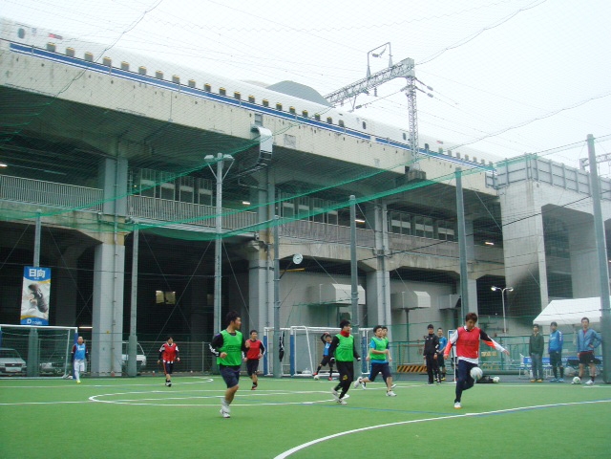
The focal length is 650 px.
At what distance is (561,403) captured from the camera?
40.9 ft

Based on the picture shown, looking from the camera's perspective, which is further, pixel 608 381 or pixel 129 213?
pixel 129 213

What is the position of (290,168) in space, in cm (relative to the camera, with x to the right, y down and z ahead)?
(-90, -369, 3947)

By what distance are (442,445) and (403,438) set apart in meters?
0.65

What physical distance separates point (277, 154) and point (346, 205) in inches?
425

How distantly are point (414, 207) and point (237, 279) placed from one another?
1394 cm

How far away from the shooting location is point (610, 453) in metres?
6.36

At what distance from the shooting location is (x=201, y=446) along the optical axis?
736cm

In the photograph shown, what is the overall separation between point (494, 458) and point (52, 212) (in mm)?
27929

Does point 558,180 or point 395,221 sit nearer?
point 558,180

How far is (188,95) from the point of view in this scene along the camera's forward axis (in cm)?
3325

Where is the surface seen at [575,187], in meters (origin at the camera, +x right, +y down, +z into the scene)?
(14.48, -2.23, 34.81)

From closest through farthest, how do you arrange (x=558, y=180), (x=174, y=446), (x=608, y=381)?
1. (x=174, y=446)
2. (x=608, y=381)
3. (x=558, y=180)

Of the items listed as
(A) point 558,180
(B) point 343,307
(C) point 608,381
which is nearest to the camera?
(C) point 608,381

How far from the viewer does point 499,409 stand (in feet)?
37.1

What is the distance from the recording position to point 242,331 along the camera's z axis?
41406 mm

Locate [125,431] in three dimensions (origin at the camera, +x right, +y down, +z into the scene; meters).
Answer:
(-2.42, 2.71, 8.70)

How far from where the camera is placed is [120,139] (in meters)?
33.4

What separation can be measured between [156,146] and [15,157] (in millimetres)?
6822

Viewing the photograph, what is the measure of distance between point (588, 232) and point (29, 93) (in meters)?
36.9

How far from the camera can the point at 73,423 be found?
9844 millimetres

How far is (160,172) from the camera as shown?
36375mm

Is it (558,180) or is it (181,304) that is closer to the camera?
(558,180)
